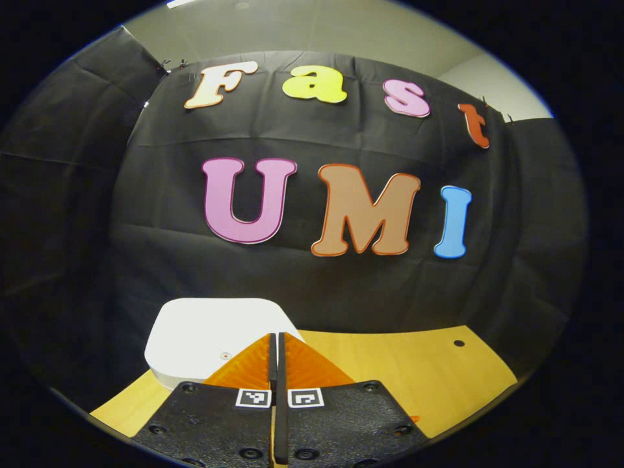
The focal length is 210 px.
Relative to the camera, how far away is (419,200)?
22.45 inches

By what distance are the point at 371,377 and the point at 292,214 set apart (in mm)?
573

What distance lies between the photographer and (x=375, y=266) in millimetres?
614

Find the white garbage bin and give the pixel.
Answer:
(203, 334)

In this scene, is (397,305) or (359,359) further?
(397,305)

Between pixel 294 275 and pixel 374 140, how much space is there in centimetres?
53.4

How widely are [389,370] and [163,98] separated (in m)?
1.41

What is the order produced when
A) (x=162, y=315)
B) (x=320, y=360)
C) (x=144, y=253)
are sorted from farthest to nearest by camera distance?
(x=144, y=253), (x=162, y=315), (x=320, y=360)

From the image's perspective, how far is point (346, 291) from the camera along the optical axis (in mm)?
629

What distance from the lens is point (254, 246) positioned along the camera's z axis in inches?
23.17

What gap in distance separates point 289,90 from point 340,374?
79.5 centimetres

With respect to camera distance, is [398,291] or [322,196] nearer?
[322,196]

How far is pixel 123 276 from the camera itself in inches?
22.75

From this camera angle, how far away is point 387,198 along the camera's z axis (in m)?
0.56

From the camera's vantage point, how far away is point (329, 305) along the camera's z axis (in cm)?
63.9

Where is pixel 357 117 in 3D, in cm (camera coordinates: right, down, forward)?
(16.1, -42.1, 55.2)

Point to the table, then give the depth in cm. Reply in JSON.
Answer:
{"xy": [409, 364], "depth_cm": 45.0}

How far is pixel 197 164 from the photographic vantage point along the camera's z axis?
553 mm

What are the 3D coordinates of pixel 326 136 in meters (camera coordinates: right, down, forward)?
(0.054, -0.328, 0.553)
